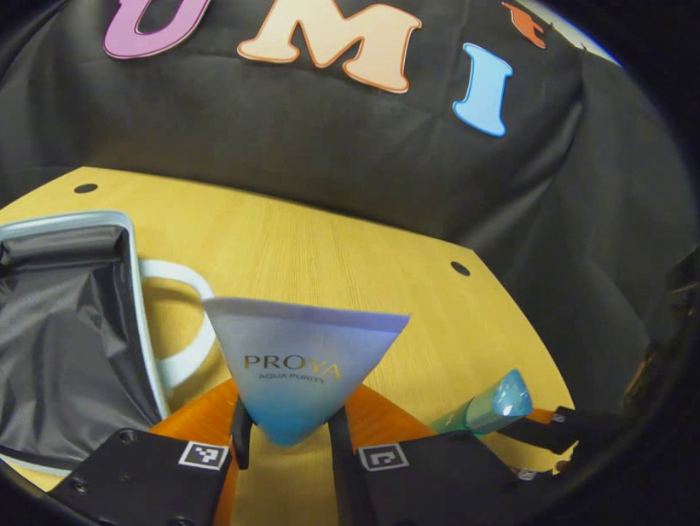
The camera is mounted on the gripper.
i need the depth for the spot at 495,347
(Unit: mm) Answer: 383
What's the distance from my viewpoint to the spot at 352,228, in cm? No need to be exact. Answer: 53
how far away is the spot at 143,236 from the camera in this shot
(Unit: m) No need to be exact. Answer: 0.30
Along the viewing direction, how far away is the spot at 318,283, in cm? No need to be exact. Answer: 35
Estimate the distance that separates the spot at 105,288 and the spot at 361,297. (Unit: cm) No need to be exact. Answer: 31
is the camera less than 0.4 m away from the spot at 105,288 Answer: yes
